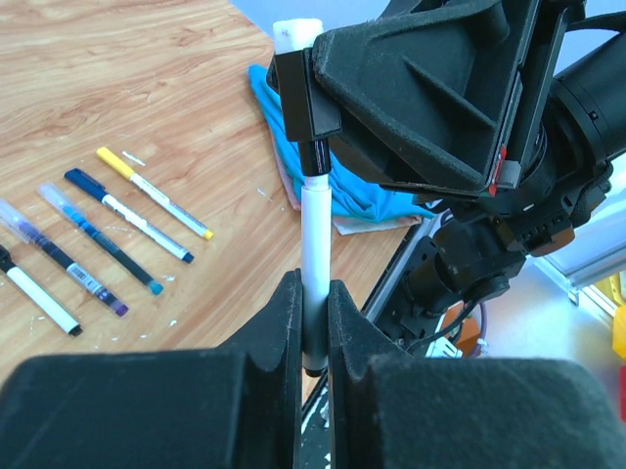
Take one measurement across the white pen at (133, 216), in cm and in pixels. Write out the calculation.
Actual size ≈ 13.9 cm
Opposite edges: (69, 171), (192, 258)
Apparent size = √((192 - 69)² + (258 - 171)²) = 151 px
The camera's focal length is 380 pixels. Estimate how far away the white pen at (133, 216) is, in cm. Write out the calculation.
Distance = focal length · actual size / apparent size = 380 · 13.9 / 151 = 35.0 cm
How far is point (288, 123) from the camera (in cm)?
10.7
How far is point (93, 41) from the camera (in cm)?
46.5
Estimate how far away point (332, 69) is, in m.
0.094
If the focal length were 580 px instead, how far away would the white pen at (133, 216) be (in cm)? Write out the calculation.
Distance = focal length · actual size / apparent size = 580 · 13.9 / 151 = 53.4 cm
